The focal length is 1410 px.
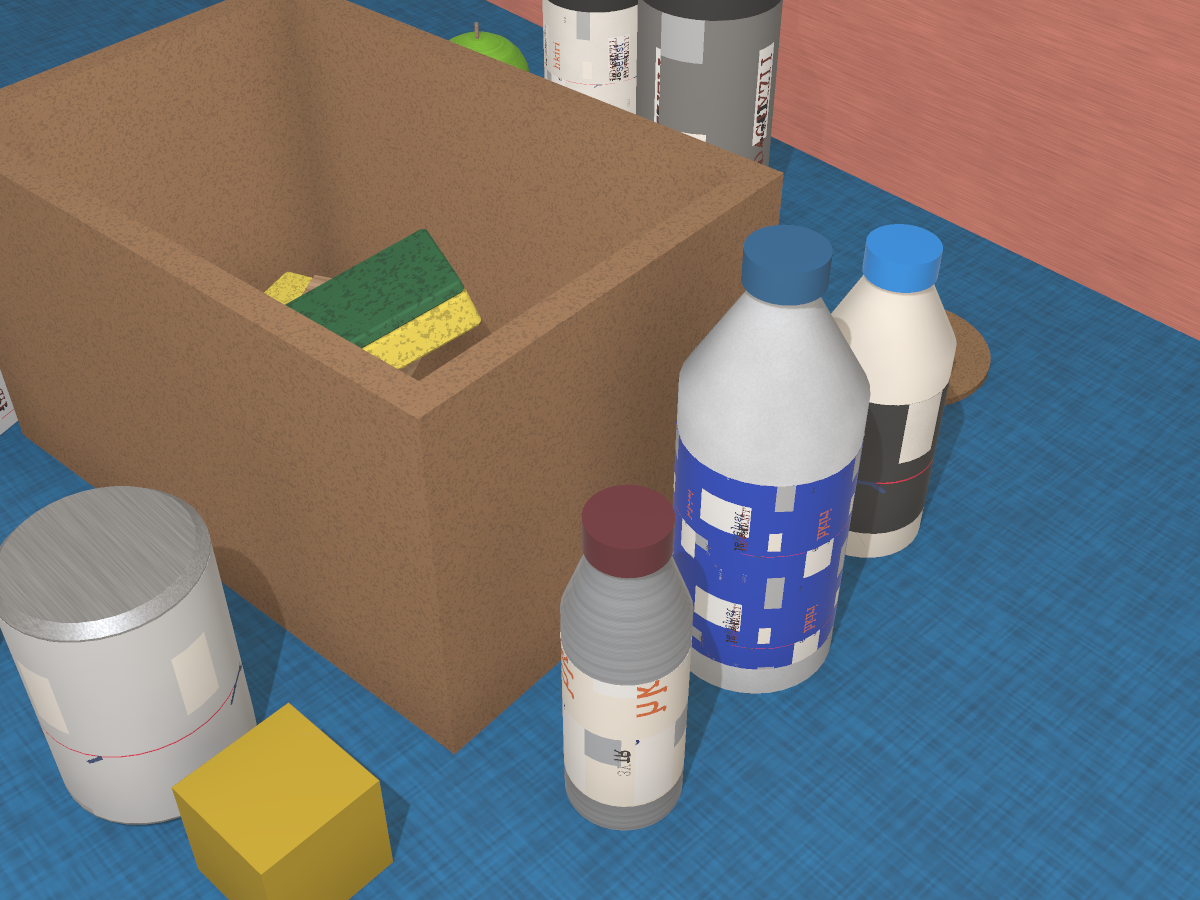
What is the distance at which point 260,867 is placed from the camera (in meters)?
0.46

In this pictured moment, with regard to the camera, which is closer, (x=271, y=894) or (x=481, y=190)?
(x=271, y=894)

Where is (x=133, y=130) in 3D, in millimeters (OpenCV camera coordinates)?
(-217, -149, 656)

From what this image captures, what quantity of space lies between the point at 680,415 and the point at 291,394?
0.14 metres

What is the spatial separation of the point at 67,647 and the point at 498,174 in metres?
0.30

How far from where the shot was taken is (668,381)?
55.6 centimetres

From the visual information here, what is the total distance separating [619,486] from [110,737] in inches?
7.81

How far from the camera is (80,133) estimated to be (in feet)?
2.08

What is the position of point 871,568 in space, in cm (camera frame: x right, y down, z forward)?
(12.1, 5.3, 62.9)

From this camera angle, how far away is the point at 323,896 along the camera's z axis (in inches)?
19.27

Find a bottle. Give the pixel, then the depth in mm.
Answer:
(625, 662), 463 mm

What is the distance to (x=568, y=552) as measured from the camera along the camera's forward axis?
55.3 cm

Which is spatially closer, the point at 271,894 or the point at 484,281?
the point at 271,894

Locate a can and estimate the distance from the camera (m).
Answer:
(123, 646), 0.463 m

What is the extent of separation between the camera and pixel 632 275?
502mm

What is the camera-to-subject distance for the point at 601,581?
1.492 ft

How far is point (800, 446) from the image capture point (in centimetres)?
48.9

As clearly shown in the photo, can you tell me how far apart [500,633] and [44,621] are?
164mm
